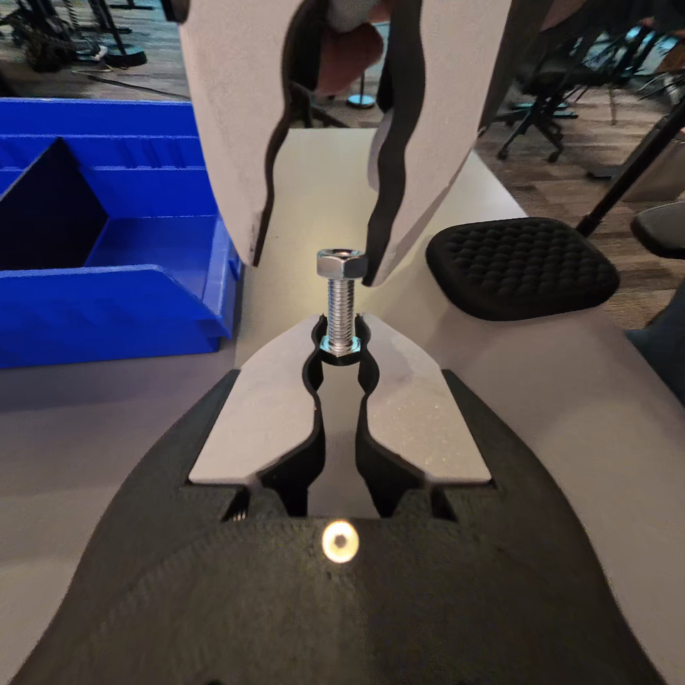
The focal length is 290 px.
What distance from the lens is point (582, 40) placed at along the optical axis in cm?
171.0

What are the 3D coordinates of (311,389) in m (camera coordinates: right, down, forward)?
(-0.009, 0.014, 0.086)

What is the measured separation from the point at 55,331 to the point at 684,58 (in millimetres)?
5129

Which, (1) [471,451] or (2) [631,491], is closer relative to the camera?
(1) [471,451]

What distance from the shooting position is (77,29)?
2.584m

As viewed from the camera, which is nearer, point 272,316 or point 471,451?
point 471,451

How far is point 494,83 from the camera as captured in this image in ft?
0.271

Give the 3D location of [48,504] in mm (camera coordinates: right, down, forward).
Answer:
(-175, 97, 171)

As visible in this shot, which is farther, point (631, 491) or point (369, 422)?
point (631, 491)

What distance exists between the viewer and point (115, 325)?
18.3 centimetres

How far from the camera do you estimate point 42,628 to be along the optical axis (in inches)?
5.61

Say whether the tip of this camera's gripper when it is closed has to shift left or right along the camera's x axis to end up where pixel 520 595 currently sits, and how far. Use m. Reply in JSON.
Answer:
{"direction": "right", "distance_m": 0.027}

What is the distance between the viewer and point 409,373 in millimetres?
92

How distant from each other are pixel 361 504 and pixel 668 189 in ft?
9.267

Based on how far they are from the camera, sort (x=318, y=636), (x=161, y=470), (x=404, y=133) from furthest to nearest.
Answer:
1. (x=404, y=133)
2. (x=161, y=470)
3. (x=318, y=636)

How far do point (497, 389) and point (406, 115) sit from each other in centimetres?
20.5

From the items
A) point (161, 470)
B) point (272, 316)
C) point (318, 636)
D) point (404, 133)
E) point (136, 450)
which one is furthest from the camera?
point (272, 316)

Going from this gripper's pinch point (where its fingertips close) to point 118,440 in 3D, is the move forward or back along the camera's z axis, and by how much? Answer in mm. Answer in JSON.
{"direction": "forward", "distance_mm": 51}

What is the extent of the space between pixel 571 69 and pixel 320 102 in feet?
5.813

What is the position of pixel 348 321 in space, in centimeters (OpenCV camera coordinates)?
(0.2, -0.8, 10.7)

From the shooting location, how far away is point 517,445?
0.070 meters

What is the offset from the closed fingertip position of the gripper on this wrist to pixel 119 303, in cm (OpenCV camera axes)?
(-12.6, -1.2, 2.0)

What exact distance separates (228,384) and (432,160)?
0.301 ft

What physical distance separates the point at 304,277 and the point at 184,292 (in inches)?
5.53

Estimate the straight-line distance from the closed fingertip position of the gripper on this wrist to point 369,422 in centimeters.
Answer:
7.5

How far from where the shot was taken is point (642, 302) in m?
1.341

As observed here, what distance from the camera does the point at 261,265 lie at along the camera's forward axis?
292 millimetres
